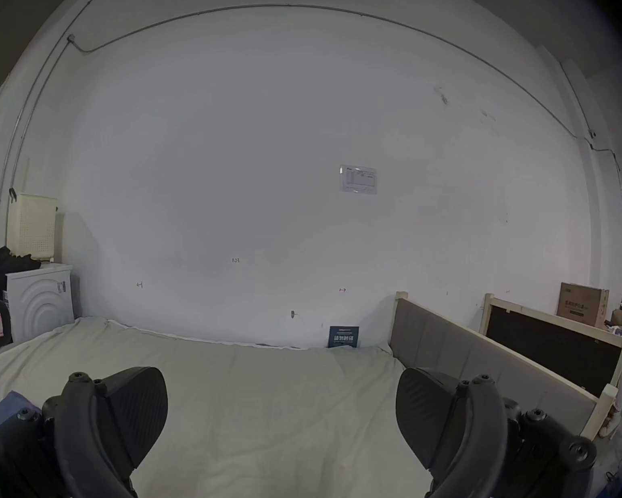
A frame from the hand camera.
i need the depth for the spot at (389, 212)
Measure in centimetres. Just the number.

133.9

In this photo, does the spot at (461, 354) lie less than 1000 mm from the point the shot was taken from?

yes

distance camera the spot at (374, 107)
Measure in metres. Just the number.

1.329

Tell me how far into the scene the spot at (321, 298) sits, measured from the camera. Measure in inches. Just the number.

50.7

